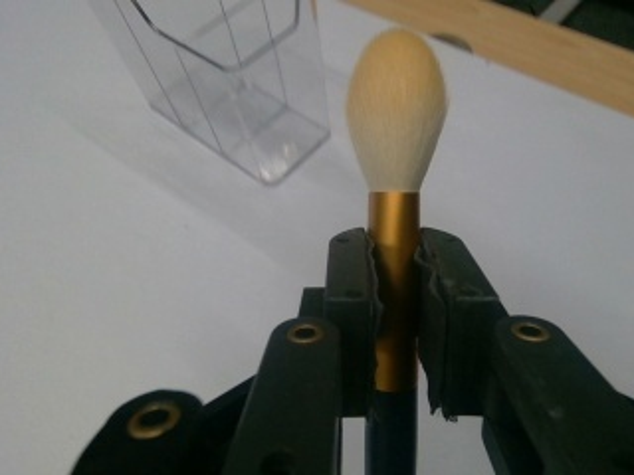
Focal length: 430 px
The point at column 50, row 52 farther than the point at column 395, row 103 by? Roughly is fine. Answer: 28 centimeters
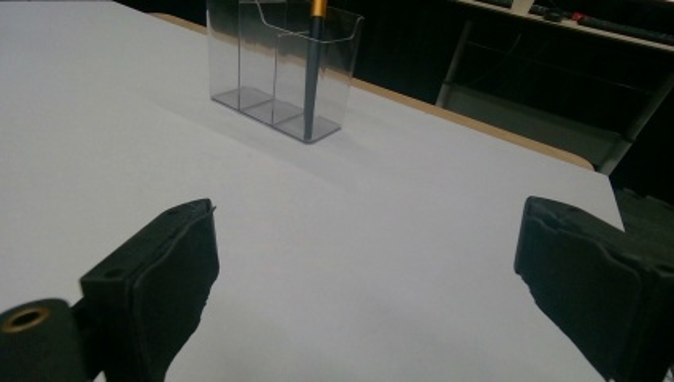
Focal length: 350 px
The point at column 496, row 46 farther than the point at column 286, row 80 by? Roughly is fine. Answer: 133 centimeters
